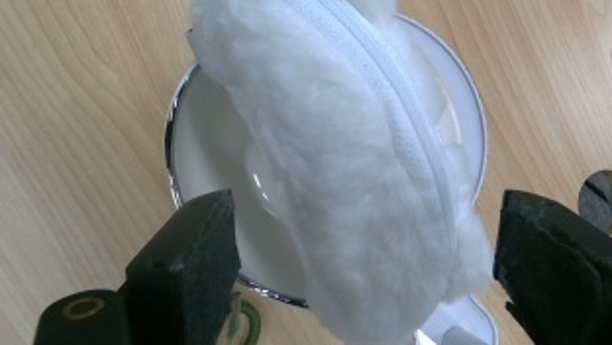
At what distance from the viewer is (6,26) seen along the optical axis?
255 millimetres

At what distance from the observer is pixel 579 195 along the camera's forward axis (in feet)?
0.977

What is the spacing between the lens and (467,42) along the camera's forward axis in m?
0.290

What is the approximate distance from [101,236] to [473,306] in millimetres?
235

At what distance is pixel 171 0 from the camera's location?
0.267 metres

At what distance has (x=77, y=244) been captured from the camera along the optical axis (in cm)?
25.4

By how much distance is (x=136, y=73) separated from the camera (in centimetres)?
26.3

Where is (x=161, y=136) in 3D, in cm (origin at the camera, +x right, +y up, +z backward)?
(-8.6, 2.1, -26.3)

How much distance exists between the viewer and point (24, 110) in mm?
254

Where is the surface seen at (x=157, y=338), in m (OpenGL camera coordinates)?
(-0.024, -0.027, -0.069)

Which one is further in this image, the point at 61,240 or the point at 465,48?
the point at 465,48

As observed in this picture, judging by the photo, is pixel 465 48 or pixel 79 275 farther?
pixel 465 48

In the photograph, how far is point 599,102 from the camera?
11.85 inches

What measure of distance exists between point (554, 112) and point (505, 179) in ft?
0.202

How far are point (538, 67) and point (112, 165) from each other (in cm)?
29.0

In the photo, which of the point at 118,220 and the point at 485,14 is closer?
the point at 118,220

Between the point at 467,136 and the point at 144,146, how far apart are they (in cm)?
20.5

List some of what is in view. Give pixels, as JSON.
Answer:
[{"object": "white bowl", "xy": [187, 138]}, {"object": "white fluffy pouch", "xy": [340, 157]}]
